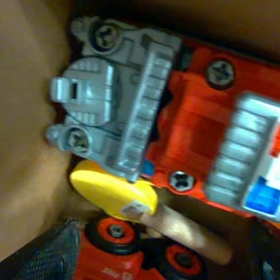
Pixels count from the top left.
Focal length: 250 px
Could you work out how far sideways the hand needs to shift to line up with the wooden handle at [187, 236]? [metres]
0.014 metres to the right
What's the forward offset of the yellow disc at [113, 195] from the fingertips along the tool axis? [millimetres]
~38 millimetres
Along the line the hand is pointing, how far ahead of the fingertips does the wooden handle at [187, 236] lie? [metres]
~0.036 metres
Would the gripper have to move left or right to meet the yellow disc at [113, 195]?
Left
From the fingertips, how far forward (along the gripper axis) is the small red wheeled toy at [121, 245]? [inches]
~1.1 inches
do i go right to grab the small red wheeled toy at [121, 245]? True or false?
False
